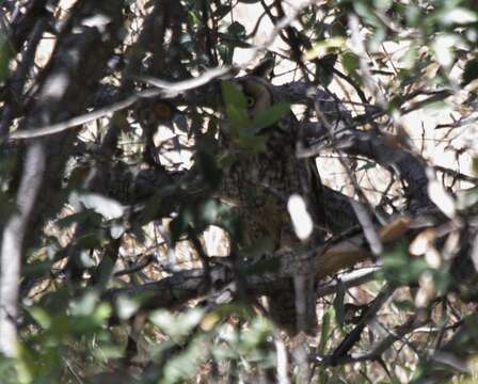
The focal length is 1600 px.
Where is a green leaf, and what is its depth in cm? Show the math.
Position in the image: (325, 329)
Endpoints: (321, 353), (330, 306)
Span in pixels = sqrt((330 - 321)^2 + (353 - 306)^2) = 48 px
Real span: about 5.0 cm
Depth = focal length * real span / span in pixels = 1600 * 5.0 / 48 = 166.7 cm
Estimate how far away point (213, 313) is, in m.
1.454
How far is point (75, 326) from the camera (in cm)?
137.0
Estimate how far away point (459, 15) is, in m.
1.478
